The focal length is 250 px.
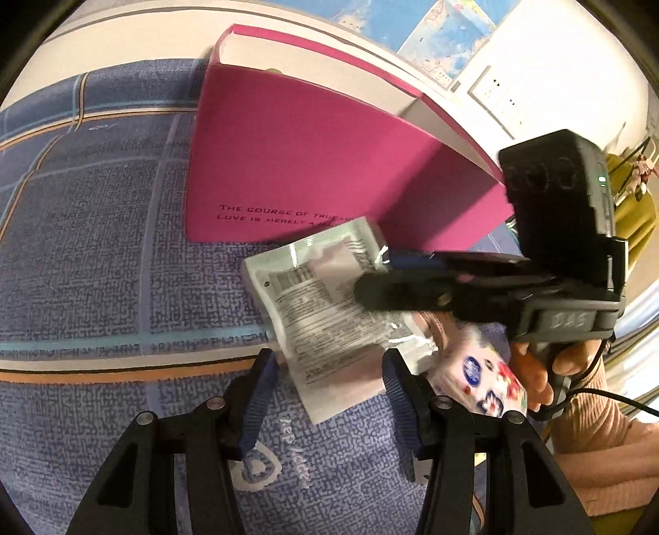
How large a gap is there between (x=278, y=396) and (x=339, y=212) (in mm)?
111

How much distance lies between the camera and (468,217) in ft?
0.654

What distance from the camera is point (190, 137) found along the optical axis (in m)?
0.181

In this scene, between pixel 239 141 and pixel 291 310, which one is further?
pixel 291 310

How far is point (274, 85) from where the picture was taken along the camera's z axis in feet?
0.225

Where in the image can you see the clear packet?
(321,296)

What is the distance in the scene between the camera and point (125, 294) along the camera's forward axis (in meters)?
0.101

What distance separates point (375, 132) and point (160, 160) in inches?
6.72

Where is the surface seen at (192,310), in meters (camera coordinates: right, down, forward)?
(-0.071, 0.011, 0.117)

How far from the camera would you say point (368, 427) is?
0.124m

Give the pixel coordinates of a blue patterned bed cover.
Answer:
[103, 247]

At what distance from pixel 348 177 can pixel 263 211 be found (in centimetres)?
5.0

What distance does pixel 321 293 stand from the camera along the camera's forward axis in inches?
5.25

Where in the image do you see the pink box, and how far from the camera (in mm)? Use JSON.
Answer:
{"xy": [313, 165], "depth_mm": 112}

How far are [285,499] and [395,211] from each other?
184mm

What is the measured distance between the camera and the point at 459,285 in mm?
103

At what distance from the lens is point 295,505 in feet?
0.281

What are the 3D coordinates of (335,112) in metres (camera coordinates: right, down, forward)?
(0.002, -0.073, 0.087)

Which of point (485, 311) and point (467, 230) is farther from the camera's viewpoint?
point (467, 230)

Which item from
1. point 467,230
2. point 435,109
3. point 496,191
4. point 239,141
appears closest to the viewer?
point 239,141
